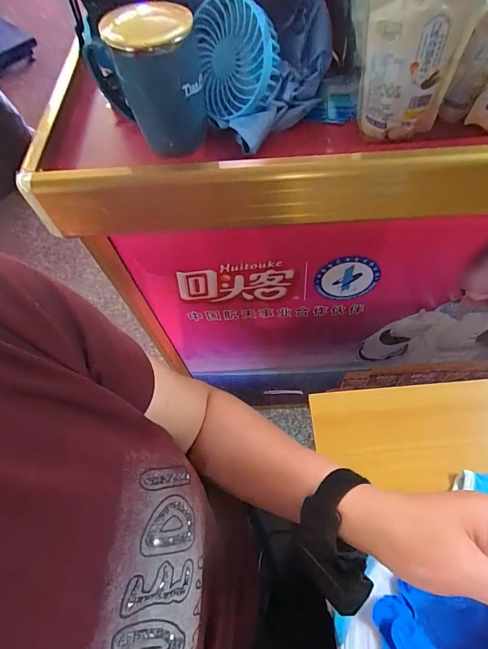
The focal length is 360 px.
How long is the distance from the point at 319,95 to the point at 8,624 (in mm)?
518

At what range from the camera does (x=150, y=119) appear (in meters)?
0.442

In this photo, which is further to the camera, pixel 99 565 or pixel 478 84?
pixel 478 84

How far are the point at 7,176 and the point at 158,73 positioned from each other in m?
1.229

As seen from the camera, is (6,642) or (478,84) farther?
(478,84)

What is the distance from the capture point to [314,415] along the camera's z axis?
45.1 centimetres

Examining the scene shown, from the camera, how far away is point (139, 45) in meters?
0.337

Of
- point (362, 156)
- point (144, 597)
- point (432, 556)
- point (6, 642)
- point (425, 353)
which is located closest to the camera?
point (6, 642)

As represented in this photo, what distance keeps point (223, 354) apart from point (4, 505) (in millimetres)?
521

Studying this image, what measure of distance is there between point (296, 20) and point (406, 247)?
0.280 meters

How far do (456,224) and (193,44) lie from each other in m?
0.332

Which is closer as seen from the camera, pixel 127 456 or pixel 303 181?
pixel 127 456

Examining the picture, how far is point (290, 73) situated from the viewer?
409 mm

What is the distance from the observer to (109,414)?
0.252 m

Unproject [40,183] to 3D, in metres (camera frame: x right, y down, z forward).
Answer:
(-0.189, -0.130, 0.382)

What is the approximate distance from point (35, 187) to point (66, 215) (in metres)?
0.035

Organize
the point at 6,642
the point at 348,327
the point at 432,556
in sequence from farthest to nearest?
1. the point at 348,327
2. the point at 432,556
3. the point at 6,642

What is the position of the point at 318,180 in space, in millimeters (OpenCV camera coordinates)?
(75, -139, 370)

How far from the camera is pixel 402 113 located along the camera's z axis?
14.62 inches

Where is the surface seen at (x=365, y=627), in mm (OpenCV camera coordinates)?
(122, 302, 321)

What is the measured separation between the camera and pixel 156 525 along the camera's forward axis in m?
0.248

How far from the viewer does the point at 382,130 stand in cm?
39.4

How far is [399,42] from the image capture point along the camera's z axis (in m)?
0.324
